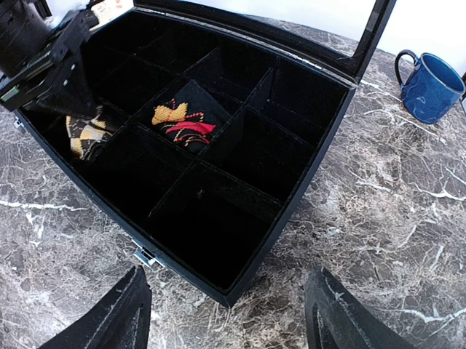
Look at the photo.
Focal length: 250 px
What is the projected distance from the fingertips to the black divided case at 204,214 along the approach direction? approx. 13.8 cm
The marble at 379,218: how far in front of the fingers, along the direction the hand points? approx. 13.4 cm
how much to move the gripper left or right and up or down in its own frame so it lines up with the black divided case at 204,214 2.2 cm to the left, 5.2 cm down
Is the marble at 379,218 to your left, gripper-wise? no
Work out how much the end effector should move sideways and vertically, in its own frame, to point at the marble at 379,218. 17.2 cm to the right, 6.2 cm down
